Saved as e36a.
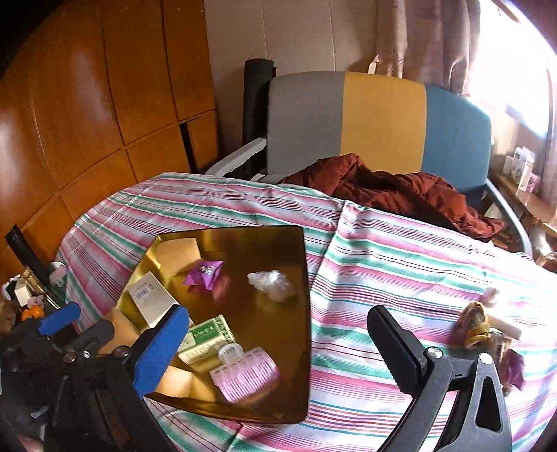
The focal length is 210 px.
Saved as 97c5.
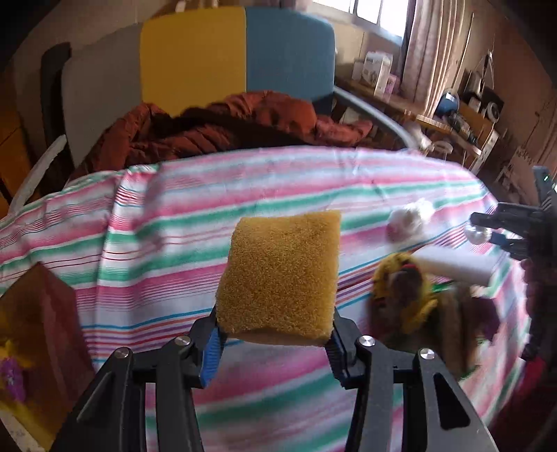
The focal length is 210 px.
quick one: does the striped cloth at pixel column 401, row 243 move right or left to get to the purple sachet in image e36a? left
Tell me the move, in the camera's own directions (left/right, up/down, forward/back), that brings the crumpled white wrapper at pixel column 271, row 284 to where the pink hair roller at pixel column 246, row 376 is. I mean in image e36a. left by 2.3cm / down by 7.8cm / back by 10.0cm
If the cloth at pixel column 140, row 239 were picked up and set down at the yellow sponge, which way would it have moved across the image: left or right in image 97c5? right
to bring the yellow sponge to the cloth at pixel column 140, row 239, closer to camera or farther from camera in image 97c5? farther
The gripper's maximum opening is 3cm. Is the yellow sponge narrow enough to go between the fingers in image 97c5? no
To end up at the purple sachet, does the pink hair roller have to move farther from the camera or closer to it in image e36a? farther
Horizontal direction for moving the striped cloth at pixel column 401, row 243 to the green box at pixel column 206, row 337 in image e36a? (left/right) left
